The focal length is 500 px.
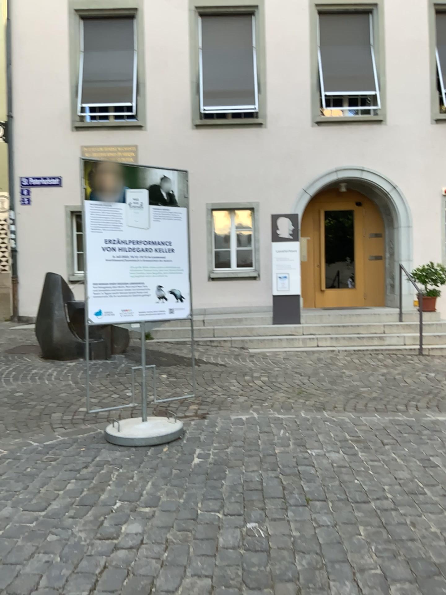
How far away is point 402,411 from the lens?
4.90 m

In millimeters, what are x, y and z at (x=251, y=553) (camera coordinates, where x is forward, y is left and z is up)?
(2289, -133, -1208)

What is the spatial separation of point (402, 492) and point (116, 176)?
3070 mm

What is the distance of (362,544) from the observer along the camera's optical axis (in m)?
2.38

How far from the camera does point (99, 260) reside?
3932 millimetres

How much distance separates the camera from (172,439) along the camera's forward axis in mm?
3953

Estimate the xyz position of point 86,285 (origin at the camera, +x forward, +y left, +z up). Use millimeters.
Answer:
(3922, 1075, 40)

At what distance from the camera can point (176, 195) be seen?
4238 mm

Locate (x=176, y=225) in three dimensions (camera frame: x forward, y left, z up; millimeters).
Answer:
(4246, 389, 560)

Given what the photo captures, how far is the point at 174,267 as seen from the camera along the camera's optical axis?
4.25 meters

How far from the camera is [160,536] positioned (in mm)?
2428

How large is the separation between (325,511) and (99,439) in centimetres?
192

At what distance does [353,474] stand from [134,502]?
4.68 feet

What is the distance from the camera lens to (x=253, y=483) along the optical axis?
10.1 feet

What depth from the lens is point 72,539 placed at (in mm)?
2400

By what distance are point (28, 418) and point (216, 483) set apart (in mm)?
2166

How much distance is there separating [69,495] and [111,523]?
0.46m
